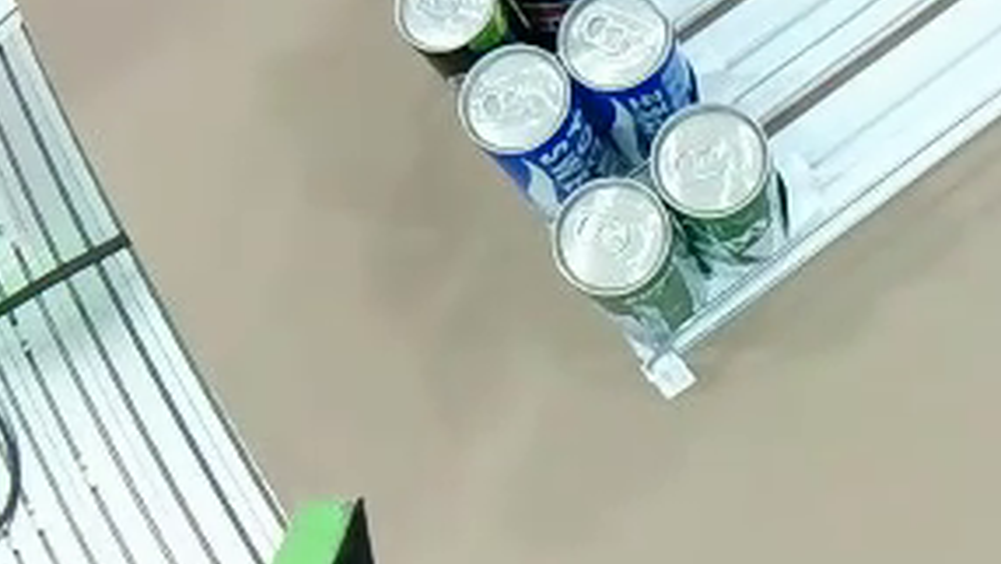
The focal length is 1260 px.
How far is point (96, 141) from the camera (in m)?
0.752
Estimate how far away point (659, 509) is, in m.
0.645
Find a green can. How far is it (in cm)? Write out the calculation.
Position in the image: (719, 190)
Edge pixels: (667, 202), (774, 169)
Size in pixels = sqrt((774 - 667)**2 + (202 - 169)**2) = 112 px
Actual size ~ 4.8 cm
Depth = focal length * actual size / size in pixels = 1260 * 4.8 / 112 = 54.0 cm
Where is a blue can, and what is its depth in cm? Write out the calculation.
Position in the image: (526, 120)
Edge pixels: (490, 153), (577, 94)
Size in pixels = sqrt((577 - 490)**2 + (153 - 94)**2) = 105 px
Actual size ~ 4.7 cm
Depth = focal length * actual size / size in pixels = 1260 * 4.7 / 105 = 56.4 cm
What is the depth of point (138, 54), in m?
0.765
